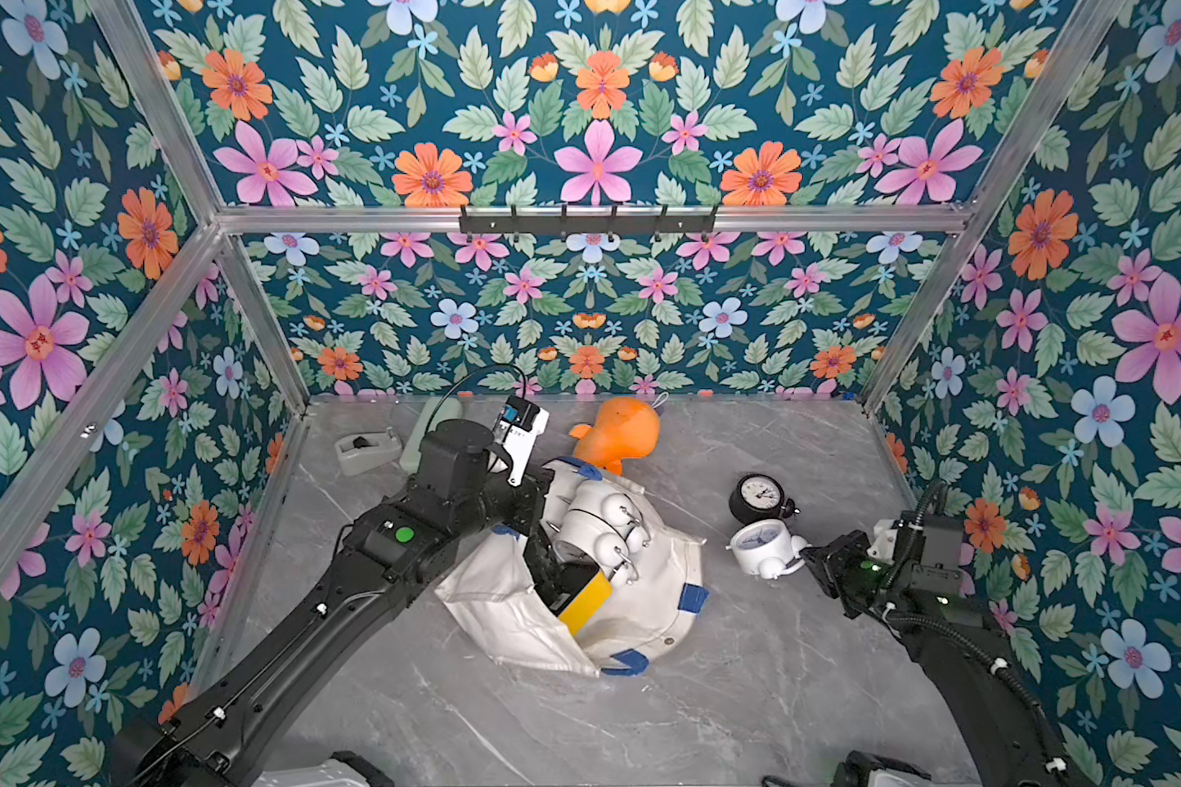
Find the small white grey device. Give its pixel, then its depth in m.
(353, 456), 1.092 m
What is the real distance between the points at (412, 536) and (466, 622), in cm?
37.0
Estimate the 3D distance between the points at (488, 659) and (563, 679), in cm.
11.6
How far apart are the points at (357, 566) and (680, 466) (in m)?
0.741
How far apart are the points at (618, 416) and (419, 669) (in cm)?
53.9
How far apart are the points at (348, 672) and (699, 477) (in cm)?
67.7
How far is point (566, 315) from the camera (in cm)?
111.9
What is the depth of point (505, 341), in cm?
116.5
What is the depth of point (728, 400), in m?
1.257
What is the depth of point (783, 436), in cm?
116.5
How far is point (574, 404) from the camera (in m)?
1.230
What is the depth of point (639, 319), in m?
1.123
